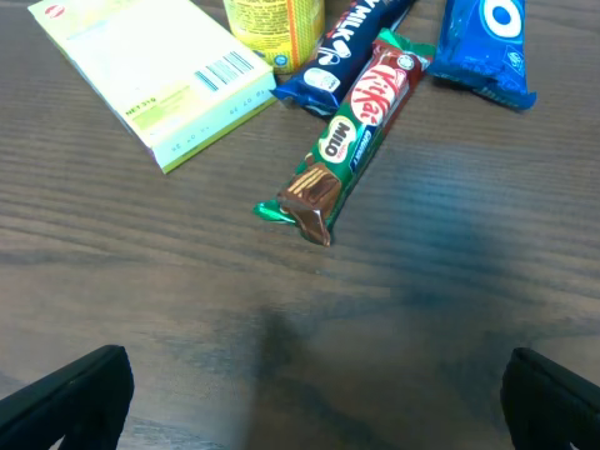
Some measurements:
### How far is it from the surface at (374, 170) over to the surface at (423, 133) in millimeters?
37 mm

### The surface at (454, 275) vs the surface at (423, 133): is the first one farther from the camera? Yes or no?
no

### How distant is the surface at (454, 275) from the surface at (264, 378) in millimeters?
95 mm

### Would you say the surface at (401, 399) is behind the surface at (374, 170), depth-wise, from the camera's view? Yes or no?
no

